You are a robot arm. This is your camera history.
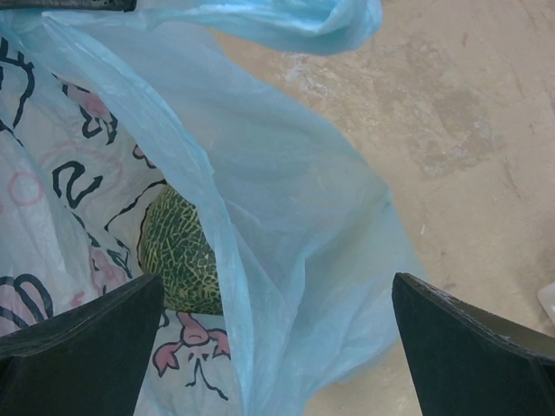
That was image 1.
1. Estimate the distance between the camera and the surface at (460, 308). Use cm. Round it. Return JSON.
{"result_cm": 10}
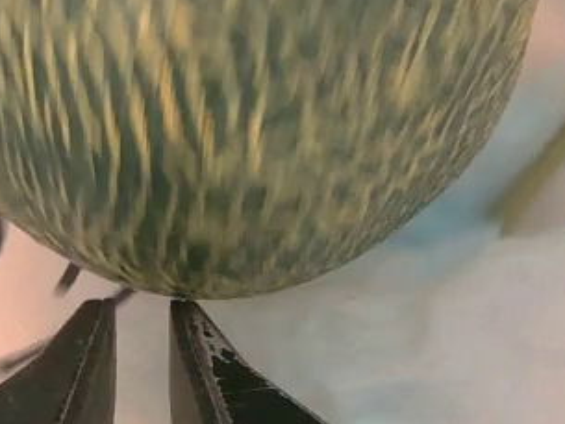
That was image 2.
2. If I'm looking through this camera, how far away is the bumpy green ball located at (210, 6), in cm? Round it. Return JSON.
{"result_cm": 9}
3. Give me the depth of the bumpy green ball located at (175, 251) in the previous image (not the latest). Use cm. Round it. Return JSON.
{"result_cm": 26}
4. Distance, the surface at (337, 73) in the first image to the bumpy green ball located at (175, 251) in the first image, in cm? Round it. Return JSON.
{"result_cm": 24}
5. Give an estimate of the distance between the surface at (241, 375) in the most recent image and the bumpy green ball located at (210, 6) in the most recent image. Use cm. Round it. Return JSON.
{"result_cm": 5}
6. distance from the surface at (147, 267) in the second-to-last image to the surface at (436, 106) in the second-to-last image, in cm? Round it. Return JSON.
{"result_cm": 29}
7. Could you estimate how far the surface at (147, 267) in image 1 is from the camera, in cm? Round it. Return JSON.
{"result_cm": 27}
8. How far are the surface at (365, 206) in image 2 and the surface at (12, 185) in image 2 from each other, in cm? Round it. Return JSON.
{"result_cm": 5}
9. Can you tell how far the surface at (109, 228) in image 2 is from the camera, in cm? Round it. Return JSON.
{"result_cm": 11}
